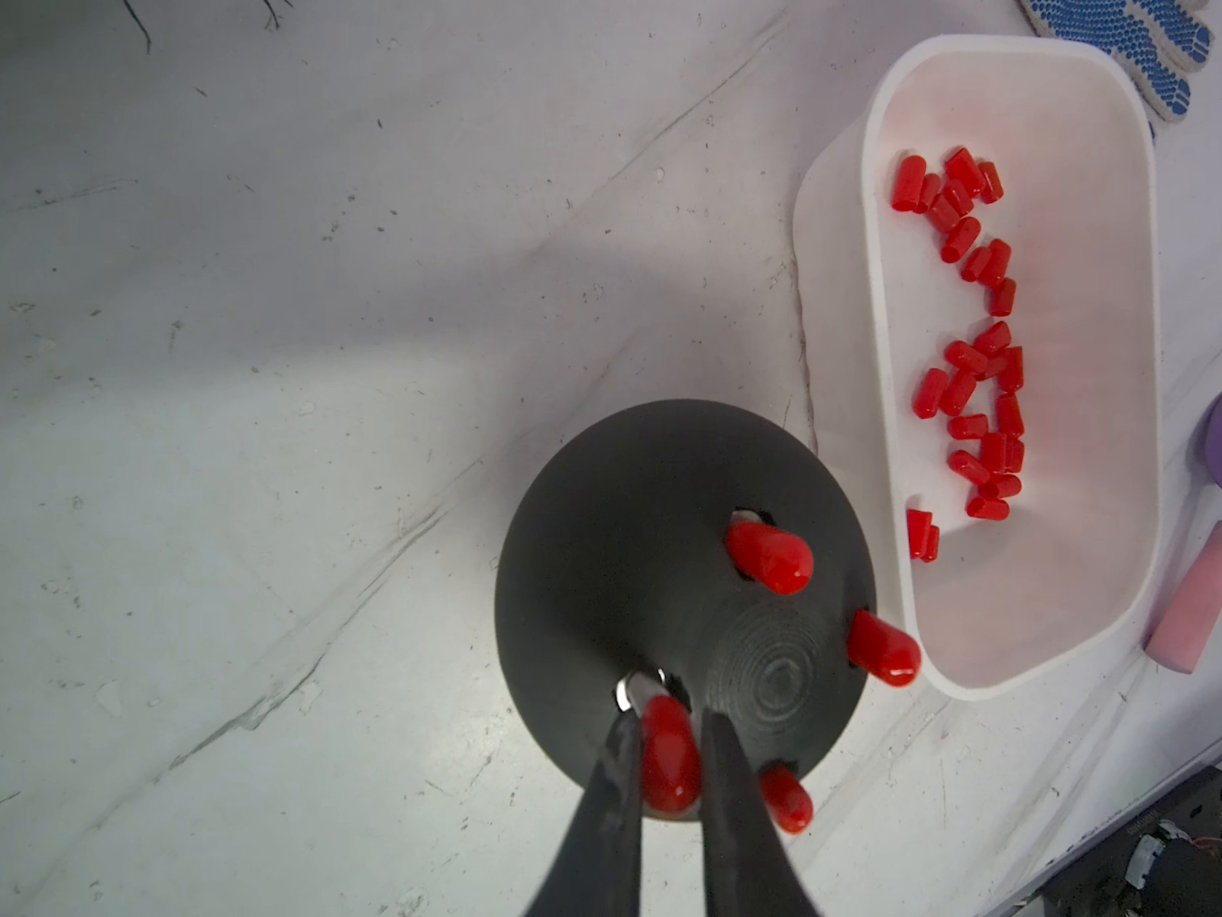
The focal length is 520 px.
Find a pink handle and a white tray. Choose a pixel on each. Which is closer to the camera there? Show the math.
Pink handle: pixel (1188, 622), depth ≈ 35.5 cm
White tray: pixel (1035, 581), depth ≈ 27.4 cm
Compare the depths: 27.4 < 35.5
Answer: white tray
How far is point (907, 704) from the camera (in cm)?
29.4
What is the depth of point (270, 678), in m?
0.184
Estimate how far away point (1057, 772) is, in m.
0.346
